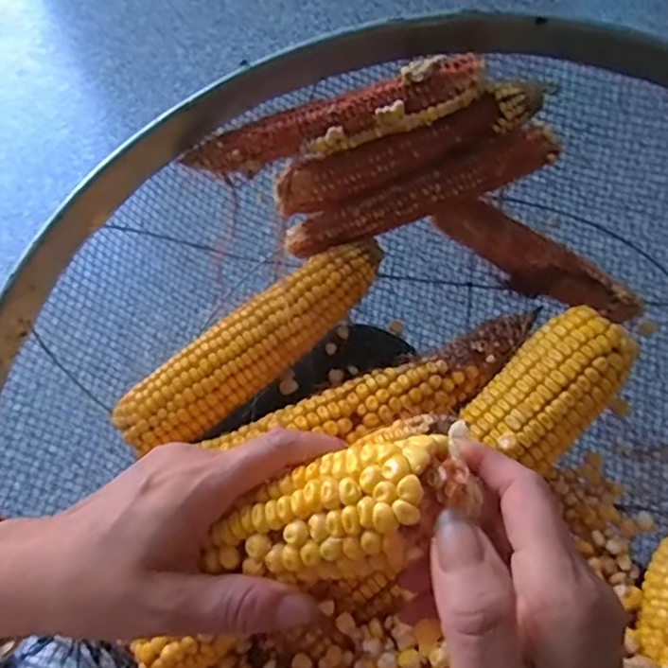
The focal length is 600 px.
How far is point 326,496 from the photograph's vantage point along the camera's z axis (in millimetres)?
222

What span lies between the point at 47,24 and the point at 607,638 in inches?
47.15

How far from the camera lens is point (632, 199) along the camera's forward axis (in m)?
0.371

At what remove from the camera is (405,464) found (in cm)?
21.8

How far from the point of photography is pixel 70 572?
21.9cm

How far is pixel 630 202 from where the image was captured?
0.372 metres

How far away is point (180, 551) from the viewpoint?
22.5cm

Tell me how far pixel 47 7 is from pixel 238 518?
3.735ft

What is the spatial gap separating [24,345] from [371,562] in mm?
237

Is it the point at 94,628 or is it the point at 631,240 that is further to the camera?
the point at 631,240

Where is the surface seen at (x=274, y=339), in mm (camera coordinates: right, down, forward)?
(-35, 3, 358)

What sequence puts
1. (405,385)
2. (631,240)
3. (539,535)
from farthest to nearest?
1. (631,240)
2. (405,385)
3. (539,535)

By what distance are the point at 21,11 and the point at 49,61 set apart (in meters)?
0.127

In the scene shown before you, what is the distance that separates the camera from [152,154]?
359 millimetres

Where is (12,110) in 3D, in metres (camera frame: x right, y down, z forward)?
(-0.514, -0.358, 0.960)

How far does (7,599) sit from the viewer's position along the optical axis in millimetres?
221

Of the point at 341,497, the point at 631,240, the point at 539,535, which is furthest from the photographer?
the point at 631,240

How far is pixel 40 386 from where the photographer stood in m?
0.349

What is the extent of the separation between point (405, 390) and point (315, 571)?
0.132m

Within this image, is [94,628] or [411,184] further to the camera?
[411,184]

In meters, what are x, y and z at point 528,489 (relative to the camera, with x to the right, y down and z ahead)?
(0.069, 0.055, 0.213)

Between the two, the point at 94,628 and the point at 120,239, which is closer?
the point at 94,628

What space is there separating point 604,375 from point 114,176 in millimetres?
297
